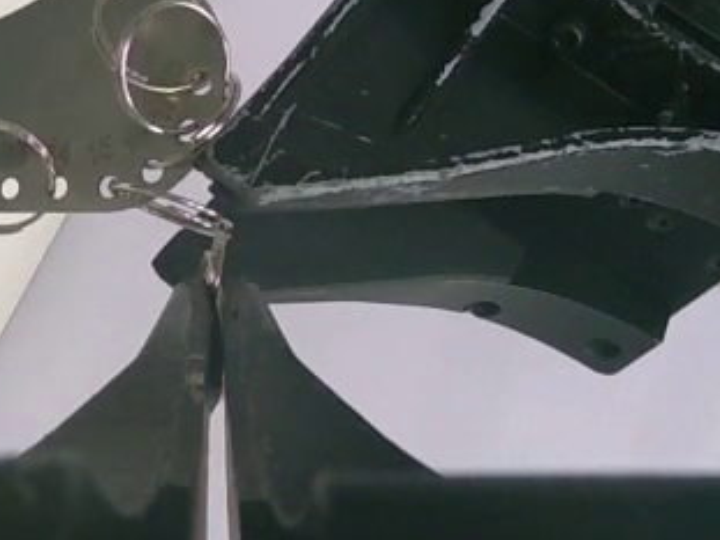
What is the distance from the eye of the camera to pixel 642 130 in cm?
17.7

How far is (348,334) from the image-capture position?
2.498 feet

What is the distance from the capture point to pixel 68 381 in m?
0.74

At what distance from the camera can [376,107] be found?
0.548 ft

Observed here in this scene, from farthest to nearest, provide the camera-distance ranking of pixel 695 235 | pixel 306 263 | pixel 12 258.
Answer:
pixel 12 258, pixel 695 235, pixel 306 263

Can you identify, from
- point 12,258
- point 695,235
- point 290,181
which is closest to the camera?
point 290,181

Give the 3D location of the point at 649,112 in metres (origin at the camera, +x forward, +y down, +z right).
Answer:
(0.182, -0.031, 0.055)

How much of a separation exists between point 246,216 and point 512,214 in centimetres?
7.0

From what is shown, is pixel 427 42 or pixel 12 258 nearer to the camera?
pixel 427 42

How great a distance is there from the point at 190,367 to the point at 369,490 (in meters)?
0.07

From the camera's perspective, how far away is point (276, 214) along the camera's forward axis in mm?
178

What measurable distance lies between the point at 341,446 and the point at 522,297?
0.14 meters

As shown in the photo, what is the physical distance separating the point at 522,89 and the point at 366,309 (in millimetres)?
595

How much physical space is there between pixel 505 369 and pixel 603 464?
0.10 meters

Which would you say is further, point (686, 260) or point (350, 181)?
point (686, 260)

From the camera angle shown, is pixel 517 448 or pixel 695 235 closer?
pixel 695 235

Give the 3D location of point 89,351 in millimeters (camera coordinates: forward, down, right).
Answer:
(752, 69, -230)

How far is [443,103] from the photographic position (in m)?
0.17

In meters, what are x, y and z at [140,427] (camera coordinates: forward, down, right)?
(0.088, 0.015, -0.022)

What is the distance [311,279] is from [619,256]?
80mm

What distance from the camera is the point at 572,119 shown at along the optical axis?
18.0cm

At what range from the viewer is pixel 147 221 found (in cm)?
78.3

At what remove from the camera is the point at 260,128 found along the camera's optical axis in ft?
0.52
